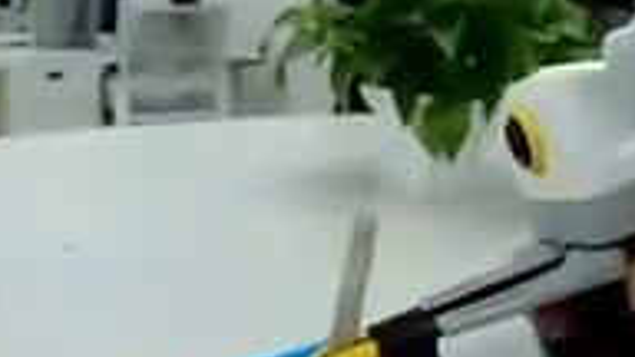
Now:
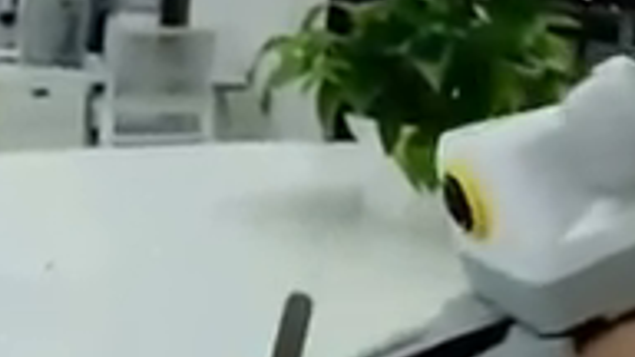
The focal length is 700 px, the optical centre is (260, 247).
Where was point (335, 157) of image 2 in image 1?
[351, 129]
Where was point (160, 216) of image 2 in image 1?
[177, 193]
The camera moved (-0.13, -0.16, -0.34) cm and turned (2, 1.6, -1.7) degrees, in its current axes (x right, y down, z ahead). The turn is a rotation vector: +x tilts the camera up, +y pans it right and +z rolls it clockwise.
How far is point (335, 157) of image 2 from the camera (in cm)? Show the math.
Same point in image 1: (351, 129)
Lens distortion: small
Corrected for the turn = (351, 129) rotated by (-2, -1.6, 1.7) degrees = (334, 157)
Disparity in x = 334 - 335 = -1 px, too small to triangulate
Estimated depth ~ 124.7 cm
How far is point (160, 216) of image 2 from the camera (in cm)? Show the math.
Same point in image 1: (177, 193)
Lens distortion: small
Corrected for the turn = (177, 193) rotated by (-2, -1.6, 1.7) degrees = (159, 215)
Disparity in x = 159 - 160 = -1 px, too small to triangulate
Estimated depth ~ 79.4 cm
